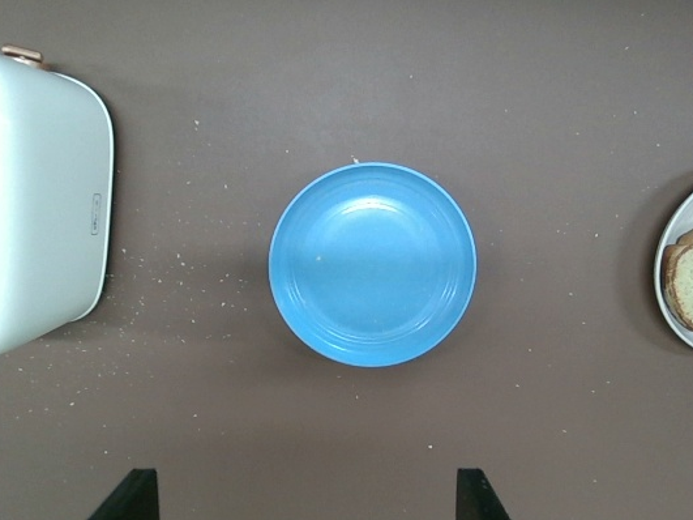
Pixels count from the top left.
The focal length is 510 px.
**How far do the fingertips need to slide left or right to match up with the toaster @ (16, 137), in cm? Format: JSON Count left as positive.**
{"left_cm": 20.5}

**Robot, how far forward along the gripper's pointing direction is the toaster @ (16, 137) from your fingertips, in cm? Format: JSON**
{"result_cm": 18.0}

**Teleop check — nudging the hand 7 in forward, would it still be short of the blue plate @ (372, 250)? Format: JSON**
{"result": true}

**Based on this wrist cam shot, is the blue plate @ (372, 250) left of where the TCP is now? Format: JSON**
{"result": false}

